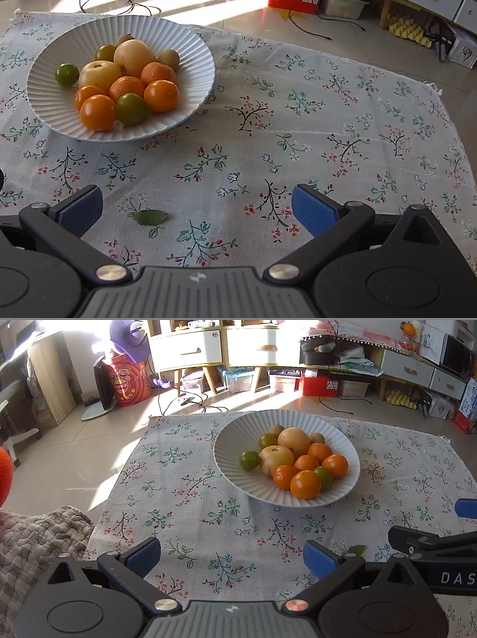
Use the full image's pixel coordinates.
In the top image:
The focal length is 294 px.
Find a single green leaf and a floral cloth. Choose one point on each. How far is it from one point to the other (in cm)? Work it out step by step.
Single green leaf: at (152, 216), depth ≈ 23.7 cm
Floral cloth: at (278, 127), depth ≈ 31.2 cm
Offset in the image plane ≈ 14.6 cm
Depth offset = 31.2 − 23.7 = 7.5 cm
Distance = √(offset in the image plane² + depth offset²) = √(14.6² + 7.5²) = 16.4 cm
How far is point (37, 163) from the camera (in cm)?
25.9
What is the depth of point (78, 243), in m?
0.066
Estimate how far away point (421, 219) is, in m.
0.068
